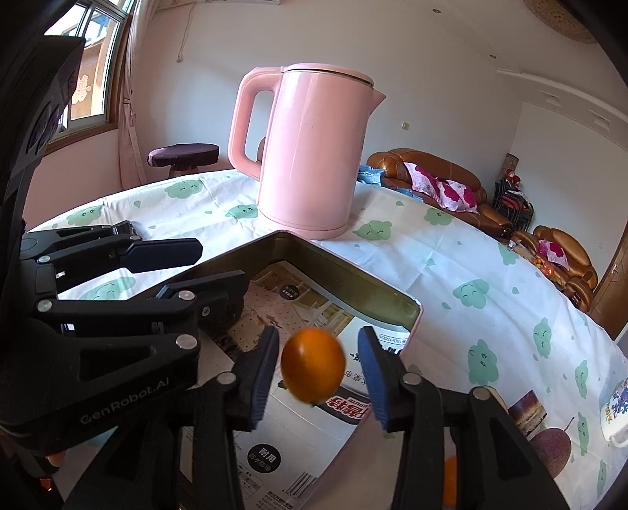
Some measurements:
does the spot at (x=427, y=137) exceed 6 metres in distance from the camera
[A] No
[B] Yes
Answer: A
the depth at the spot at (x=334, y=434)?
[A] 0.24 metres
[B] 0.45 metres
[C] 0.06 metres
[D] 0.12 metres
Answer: D
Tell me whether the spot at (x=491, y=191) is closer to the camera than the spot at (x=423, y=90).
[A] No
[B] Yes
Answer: A
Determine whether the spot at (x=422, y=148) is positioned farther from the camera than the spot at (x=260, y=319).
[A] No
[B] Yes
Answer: B
